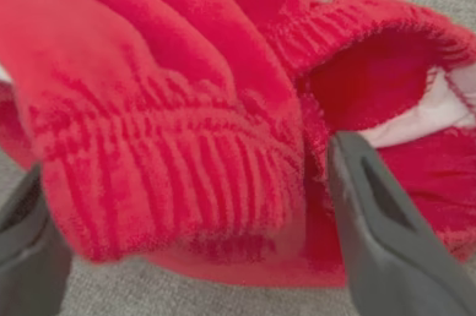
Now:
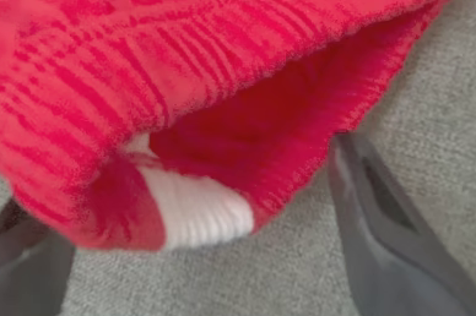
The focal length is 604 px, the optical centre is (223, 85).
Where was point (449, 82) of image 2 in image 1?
out of view
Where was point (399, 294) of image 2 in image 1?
on the gripper
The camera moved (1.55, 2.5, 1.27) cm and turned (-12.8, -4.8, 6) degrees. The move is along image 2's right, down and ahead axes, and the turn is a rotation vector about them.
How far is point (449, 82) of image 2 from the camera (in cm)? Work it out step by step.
Same point in image 1: out of view, so can't triangulate
Estimated depth ≈ 11.4 cm
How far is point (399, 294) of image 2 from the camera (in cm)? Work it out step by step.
Same point in image 1: it moves with the camera, so can't triangulate
Estimated depth ≈ 7.5 cm
